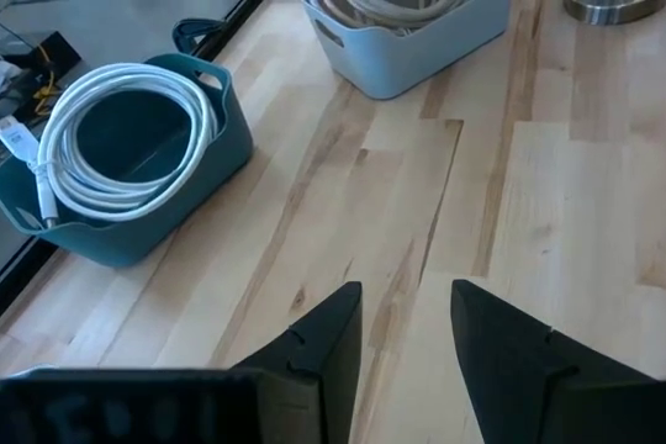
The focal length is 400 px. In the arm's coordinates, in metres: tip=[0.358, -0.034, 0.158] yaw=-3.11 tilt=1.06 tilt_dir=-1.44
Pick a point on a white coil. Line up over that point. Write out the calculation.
White coil: pixel (117, 130)
Spot straight below the gripper: (432, 432)
Offset right in the picture ≈ -0.293 m
Offset up in the picture ≈ 0.284 m
Picture right, in the arm's axes = (cos(yaw), sin(yaw)) = (cos(-3.11), sin(-3.11)) = (-1.000, -0.032)
Picture up, in the arm's axes = (-sin(yaw), cos(yaw)) = (0.032, -1.000)
Move = offset right × picture right + offset up × picture up = -0.293 × (-1.000, -0.032) + 0.284 × (0.032, -1.000) = (0.302, -0.275) m
Goal = tip + move = (0.358, -0.034) + (0.302, -0.275) = (0.660, -0.309) m
Length of the move = √(0.302² + (-0.275)²) = 0.408 m
Lined up already (within 0.02 m)? 0.408 ≥ 0.02, so no
